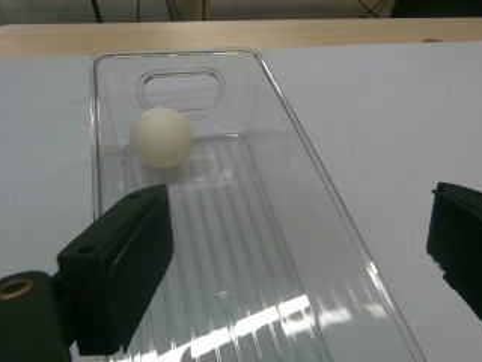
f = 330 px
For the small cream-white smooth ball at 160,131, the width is 39 mm.
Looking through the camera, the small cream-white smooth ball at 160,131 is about 215 mm away.
